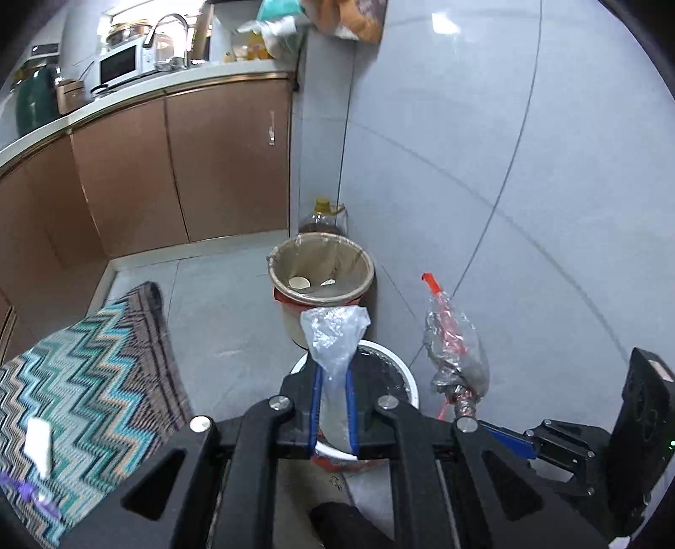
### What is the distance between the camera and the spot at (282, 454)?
65 millimetres

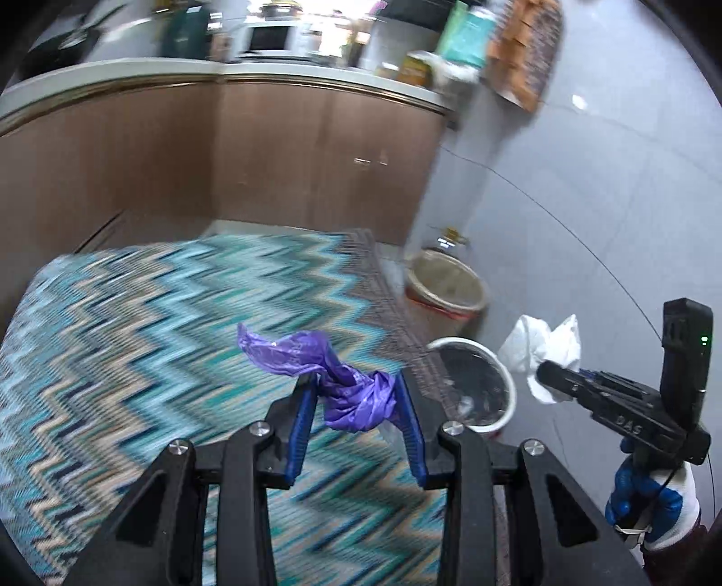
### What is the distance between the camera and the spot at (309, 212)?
1140 millimetres

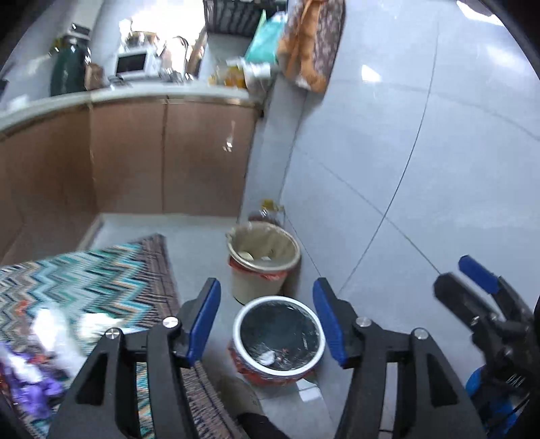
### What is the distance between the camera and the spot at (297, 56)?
572 millimetres

